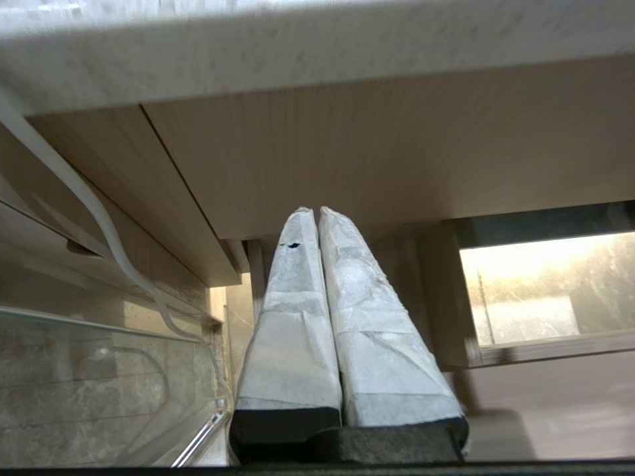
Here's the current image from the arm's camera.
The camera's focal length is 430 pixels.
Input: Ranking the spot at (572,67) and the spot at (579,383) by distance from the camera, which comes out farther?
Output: spot at (579,383)
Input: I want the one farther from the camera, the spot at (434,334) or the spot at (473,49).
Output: spot at (434,334)
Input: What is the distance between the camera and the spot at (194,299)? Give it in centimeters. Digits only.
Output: 55.8
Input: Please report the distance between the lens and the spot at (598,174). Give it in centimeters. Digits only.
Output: 38.9
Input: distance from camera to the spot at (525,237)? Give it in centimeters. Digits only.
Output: 75.1
